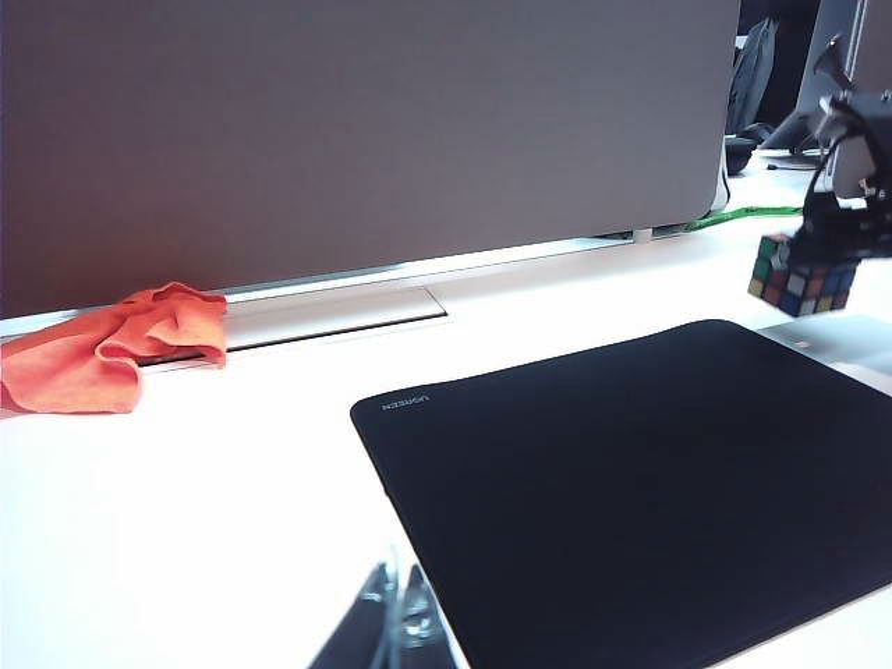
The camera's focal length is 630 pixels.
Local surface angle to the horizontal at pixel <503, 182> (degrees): 88
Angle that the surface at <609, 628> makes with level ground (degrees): 2
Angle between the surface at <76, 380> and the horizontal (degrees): 12
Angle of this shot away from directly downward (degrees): 66
